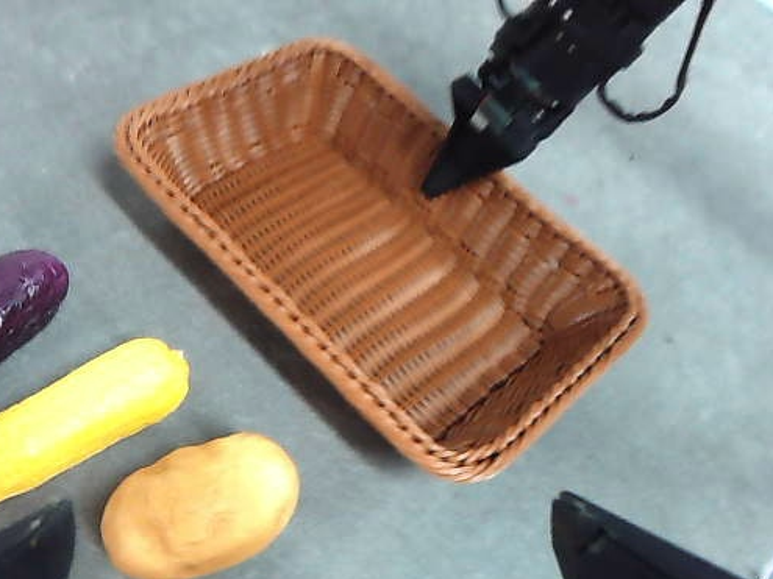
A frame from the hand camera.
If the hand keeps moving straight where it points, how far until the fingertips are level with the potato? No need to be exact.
roughly 16 centimetres
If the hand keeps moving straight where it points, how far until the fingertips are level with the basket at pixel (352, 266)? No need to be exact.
roughly 35 centimetres
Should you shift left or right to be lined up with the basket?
right
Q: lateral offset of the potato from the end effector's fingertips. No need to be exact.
5 centimetres left
